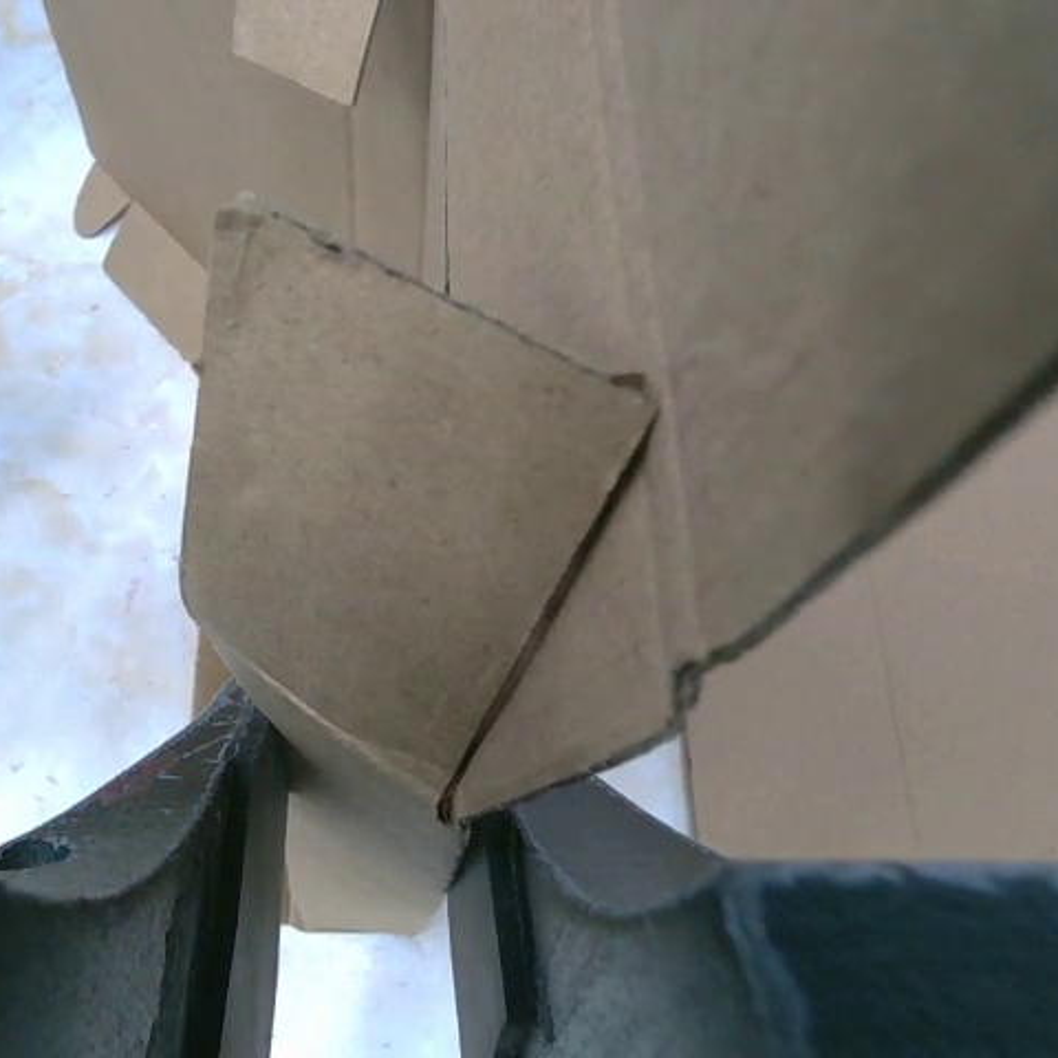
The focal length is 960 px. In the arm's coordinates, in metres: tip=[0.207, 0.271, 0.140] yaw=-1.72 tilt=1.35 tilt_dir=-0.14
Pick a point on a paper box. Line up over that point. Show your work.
Paper box: pixel (406, 505)
Spot straight below the gripper: (369, 666)
Gap right in the image ≈ 0.008 m
Gap up in the image ≈ -0.015 m (measured in the arm's xy plane; from this camera angle, the point appears above the landing spot)
Image right, in the arm's axes = (cos(yaw), sin(yaw)) = (cos(-1.72), sin(-1.72)) = (-0.149, -0.989)
Image up, in the arm's axes = (-sin(yaw), cos(yaw)) = (0.989, -0.149)
Move = gap right × image right + gap up × image up = 0.008 × (-0.149, -0.989) + (-0.015) × (0.989, -0.149) = (-0.016, -0.006) m
New position = tip + move = (0.207, 0.271) + (-0.016, -0.006) = (0.191, 0.265) m
Length of the move = √((-0.016)² + (-0.006)²) = 0.017 m
Lined up already (within 0.02 m)? 0.017 < 0.02, so yes
